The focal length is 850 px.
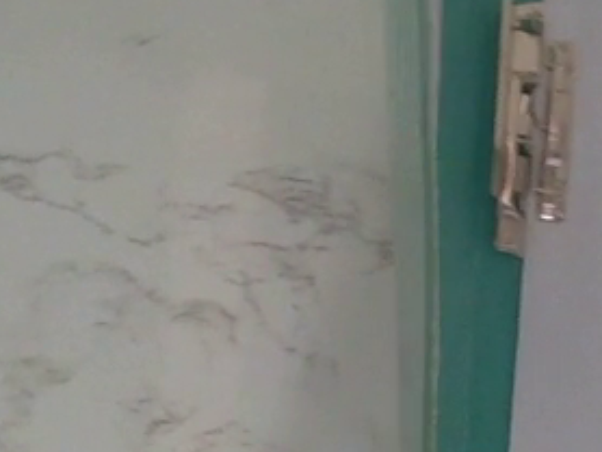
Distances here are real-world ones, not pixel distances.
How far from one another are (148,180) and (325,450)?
12.2 cm

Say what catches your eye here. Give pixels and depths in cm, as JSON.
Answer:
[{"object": "folder", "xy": [479, 310], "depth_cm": 30.5}]

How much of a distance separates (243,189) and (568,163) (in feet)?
0.40

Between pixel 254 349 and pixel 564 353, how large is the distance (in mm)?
114

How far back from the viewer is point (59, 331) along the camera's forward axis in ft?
1.07

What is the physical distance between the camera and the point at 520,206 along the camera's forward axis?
1.015 feet

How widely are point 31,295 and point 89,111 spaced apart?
73mm

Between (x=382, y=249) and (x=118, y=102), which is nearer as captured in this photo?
(x=382, y=249)

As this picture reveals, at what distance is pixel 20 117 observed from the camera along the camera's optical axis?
1.131ft

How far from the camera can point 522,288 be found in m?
0.30

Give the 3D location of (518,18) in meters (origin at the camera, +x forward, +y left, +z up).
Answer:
(0.322, -0.084, 0.080)

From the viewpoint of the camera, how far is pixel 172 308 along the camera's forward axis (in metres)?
0.32

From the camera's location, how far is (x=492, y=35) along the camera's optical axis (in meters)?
0.32

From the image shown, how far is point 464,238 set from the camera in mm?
310

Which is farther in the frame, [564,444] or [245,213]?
[245,213]

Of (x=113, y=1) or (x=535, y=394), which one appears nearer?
(x=535, y=394)

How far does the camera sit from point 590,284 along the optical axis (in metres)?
0.30

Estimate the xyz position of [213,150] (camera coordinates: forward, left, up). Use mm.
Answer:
(331, 32, 28)
